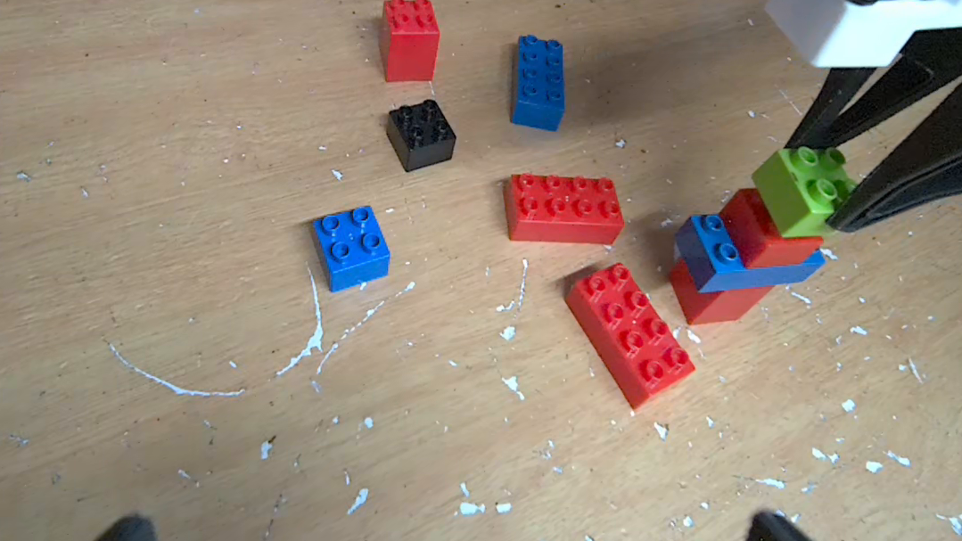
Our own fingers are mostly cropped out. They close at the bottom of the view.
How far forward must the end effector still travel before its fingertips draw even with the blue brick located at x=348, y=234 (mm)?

About 204 mm.

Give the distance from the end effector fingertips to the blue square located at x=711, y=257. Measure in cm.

The fingertips are 23.6 cm from the blue square located at x=711, y=257.

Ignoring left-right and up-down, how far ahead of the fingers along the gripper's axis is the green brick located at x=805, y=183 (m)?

0.167 m in the pointing direction.

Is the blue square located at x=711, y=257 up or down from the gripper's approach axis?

For pointing at the blue square located at x=711, y=257, the required vertical shift in the tool frame is down.

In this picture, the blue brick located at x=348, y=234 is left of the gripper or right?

Easy: left.

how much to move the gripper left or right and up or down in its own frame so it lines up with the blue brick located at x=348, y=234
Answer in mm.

To line the gripper up with the blue brick located at x=348, y=234 in its own frame, it should move 44 mm left and 65 mm down.

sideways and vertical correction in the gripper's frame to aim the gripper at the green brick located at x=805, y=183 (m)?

In the end effector's frame, pointing the fingers straight at the green brick located at x=805, y=183 calls for a shift of 0.157 m right and 0.021 m down.

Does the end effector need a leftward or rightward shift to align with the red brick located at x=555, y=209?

Hmm, right.

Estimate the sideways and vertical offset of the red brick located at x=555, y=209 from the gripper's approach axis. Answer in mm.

To center the red brick located at x=555, y=209 on the tool axis, the gripper moves 68 mm right and 68 mm down.

